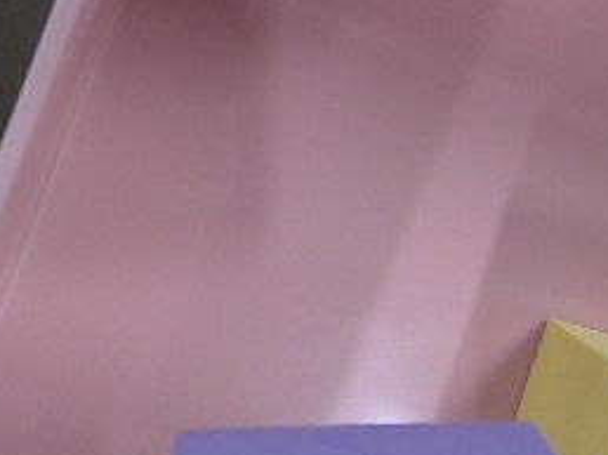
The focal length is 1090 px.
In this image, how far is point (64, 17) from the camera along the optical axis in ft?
0.620

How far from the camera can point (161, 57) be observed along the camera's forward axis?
11.42 inches

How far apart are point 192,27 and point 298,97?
0.114ft

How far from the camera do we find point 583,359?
0.298m

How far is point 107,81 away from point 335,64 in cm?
6.2

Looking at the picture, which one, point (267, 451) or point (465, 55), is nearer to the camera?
point (267, 451)

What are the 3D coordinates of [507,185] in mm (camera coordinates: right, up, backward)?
(58, 12, -313)

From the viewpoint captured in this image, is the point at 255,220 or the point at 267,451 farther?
the point at 255,220

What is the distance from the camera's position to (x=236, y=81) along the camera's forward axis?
0.295 m

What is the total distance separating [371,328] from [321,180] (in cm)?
4.5

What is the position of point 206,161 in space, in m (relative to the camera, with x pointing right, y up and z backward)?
(-0.027, 0.018, -0.298)

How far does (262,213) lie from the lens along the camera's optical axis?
0.994 ft

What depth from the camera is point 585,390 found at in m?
0.293

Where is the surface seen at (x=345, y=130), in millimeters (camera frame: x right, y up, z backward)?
(11, 27, -302)

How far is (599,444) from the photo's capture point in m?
0.280

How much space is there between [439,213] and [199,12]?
0.088 m

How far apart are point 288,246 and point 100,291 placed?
0.053m

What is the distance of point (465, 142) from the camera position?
1.013 feet

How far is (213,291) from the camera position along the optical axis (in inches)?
12.01

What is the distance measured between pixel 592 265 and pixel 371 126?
79 millimetres

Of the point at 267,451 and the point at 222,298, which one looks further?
the point at 222,298
